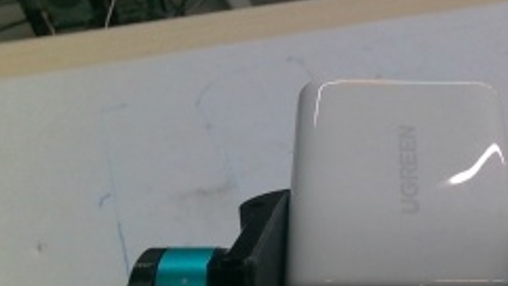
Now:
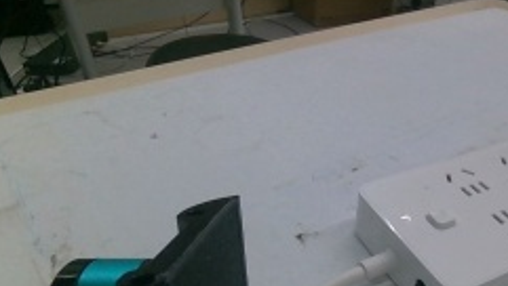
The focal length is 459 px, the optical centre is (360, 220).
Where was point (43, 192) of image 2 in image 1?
[255, 172]
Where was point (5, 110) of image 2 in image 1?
[201, 41]
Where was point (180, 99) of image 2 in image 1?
[394, 56]
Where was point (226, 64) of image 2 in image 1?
[438, 8]
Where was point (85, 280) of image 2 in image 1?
on the gripper
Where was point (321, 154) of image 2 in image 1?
out of view
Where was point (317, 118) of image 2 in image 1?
out of view
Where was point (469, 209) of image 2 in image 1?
out of view
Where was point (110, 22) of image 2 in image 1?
out of view
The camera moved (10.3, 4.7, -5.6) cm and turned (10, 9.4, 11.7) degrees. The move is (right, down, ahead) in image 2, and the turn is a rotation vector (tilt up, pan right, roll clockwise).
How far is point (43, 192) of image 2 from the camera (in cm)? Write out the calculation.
Same point in image 1: (255, 172)
Lens distortion: small
Without the rotation = (255, 172) rotated by (-10, -9.4, -11.7) degrees = (172, 283)
Shift in x = 172 - 43 = 129 px
Pixels from centre = 172 - 360 = -188 px
Depth = (focal length * move right - pixels from centre * move ahead) / shift = (459 * 10.3 - (-188) * (-5.6)) / 129 = (4727.7 - 1052.8) / 129 = 3674.9 / 129 = 28.5 cm
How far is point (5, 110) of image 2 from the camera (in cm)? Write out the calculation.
Same point in image 1: (201, 41)
Lens distortion: too large to triangulate
Estimated depth ≈ 35.0 cm
